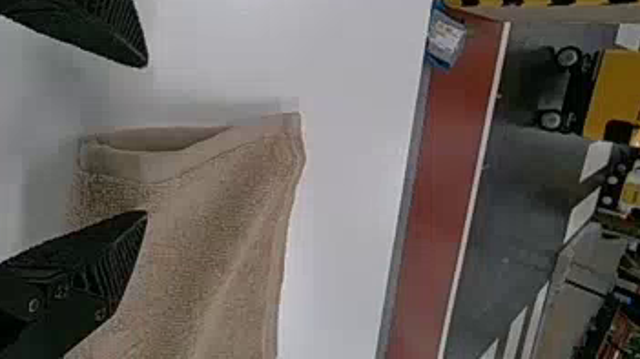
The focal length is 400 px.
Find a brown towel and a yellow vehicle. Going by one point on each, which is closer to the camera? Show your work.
Brown towel: pixel (212, 177), depth ~ 25.4 cm
Yellow vehicle: pixel (617, 81), depth ~ 303.6 cm
Depths: 25.4 < 303.6
Closer: brown towel
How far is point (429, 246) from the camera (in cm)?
250.7
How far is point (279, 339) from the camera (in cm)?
35.9
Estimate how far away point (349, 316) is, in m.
0.43
